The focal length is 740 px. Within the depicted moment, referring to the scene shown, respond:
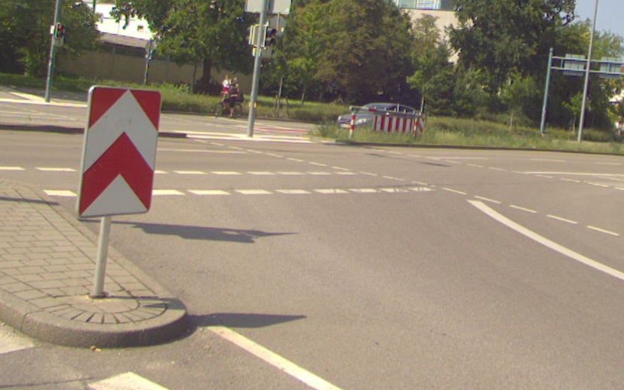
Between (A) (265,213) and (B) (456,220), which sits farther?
(B) (456,220)

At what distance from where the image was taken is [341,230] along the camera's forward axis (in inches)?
335

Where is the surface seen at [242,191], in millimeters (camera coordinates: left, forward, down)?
(910, 10146, -66)

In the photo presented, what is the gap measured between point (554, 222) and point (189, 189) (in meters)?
5.41

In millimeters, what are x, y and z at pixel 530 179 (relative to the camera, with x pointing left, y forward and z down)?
(-5000, 16694, -349)

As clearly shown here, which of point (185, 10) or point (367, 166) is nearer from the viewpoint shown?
point (367, 166)

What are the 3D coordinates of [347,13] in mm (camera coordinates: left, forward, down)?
(-3009, 61296, -14590)

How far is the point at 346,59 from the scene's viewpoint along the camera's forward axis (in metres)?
61.0

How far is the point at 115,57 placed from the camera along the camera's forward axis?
5488 centimetres

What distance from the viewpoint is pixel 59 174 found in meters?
9.78

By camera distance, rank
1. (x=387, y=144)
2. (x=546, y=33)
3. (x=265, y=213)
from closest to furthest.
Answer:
1. (x=265, y=213)
2. (x=387, y=144)
3. (x=546, y=33)

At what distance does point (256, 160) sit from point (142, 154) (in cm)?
997

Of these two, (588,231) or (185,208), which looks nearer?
(185,208)

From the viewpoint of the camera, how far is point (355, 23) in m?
61.6

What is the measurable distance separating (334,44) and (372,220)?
53.1m

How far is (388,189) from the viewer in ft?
39.8

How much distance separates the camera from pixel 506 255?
27.6 ft

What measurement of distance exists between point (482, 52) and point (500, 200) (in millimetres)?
68177

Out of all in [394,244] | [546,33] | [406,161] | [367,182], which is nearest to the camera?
[394,244]

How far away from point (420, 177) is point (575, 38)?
67230mm

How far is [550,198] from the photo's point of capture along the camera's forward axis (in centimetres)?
1331

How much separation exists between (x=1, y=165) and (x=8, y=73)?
3644 cm

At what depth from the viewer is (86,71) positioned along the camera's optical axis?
2094 inches
